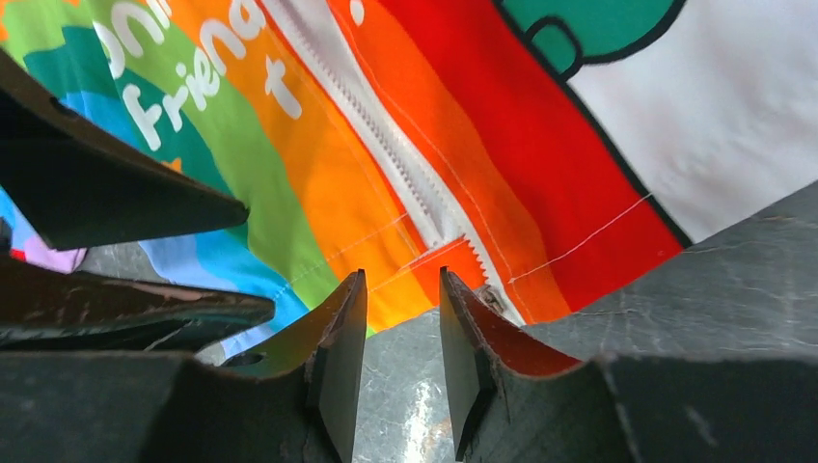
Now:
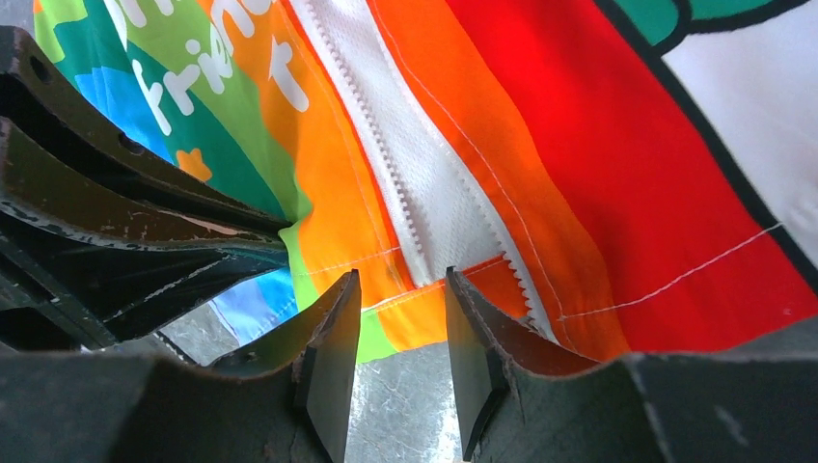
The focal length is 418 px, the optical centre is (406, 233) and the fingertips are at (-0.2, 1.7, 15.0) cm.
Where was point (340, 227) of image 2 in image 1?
[337, 214]
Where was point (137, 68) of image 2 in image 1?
[132, 93]
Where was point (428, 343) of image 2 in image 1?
[404, 321]
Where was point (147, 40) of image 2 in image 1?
[144, 67]
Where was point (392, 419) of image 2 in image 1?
[374, 398]
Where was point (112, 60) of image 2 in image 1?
[94, 86]
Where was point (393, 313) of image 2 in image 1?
[374, 296]
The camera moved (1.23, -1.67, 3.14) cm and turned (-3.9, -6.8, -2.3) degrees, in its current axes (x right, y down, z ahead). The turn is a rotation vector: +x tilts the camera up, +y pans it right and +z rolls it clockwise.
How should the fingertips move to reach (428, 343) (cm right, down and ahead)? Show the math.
Match in image 1: (404, 321)
Lens distortion: small
Corrected for the turn = (404, 321) rotated by (3.9, 6.8, 2.3) degrees = (451, 293)
Shift in y = 293 - 343 = -50 px
Pixels from centre = 293 - 233 = 60 px
Depth = (focal length * move down - pixels from centre * move ahead) / shift = (418 * (-1.67) - 60 * 3.14) / (-50) = (-698.06 - 188.4) / (-50) = -886.46 / (-50) = 17.7 cm
Right of the camera = (x - centre x) * depth / focal length = (428 - 406) * 17.7 / 418 = 0.9 cm
Down from the camera = (y - centre y) * depth / focal length = (343 - 233) * 17.7 / 418 = 4.7 cm
Offset = (right, down, depth) - fingertips = (0.9, 4.7, 17.7) - (-0.2, 1.7, 15.0) = (1.1, 3.0, 2.7) cm
Between the fingers? no
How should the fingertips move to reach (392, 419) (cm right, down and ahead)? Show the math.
Match in image 1: (374, 398)
Lens distortion: small
Corrected for the turn = (374, 398) rotated by (3.9, 6.8, 2.3) degrees = (418, 365)
Shift in y = 365 - 419 = -54 px
Pixels from centre = 365 - 233 = 132 px
Depth = (focal length * move down - pixels from centre * move ahead) / shift = (418 * (-1.67) - 132 * 3.14) / (-54) = (-698.06 - 414.48) / (-54) = -1112.54 / (-54) = 20.6 cm
Right of the camera = (x - centre x) * depth / focal length = (392 - 406) * 20.6 / 418 = -0.7 cm
Down from the camera = (y - centre y) * depth / focal length = (419 - 233) * 20.6 / 418 = 9.2 cm
Offset = (right, down, depth) - fingertips = (-0.7, 9.2, 20.6) - (-0.2, 1.7, 15.0) = (-0.5, 7.5, 5.6) cm
Between the fingers? no
